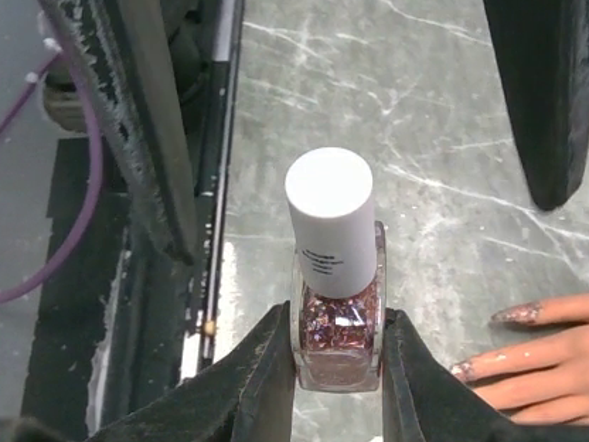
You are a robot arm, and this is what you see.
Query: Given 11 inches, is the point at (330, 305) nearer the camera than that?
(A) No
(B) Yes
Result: (B) Yes
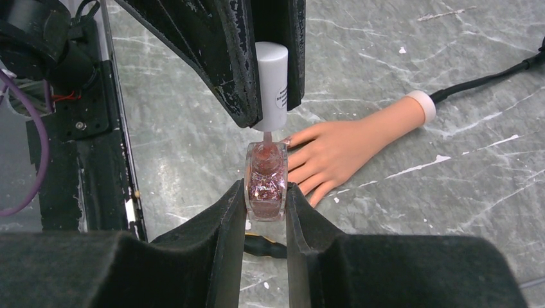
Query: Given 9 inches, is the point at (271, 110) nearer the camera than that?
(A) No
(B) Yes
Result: (B) Yes
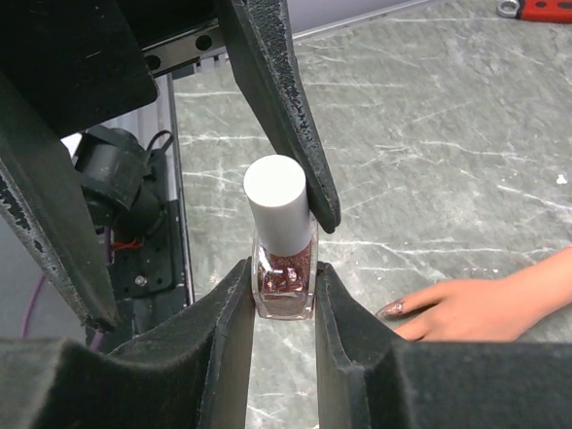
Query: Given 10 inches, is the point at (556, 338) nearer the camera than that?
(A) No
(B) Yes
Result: (A) No
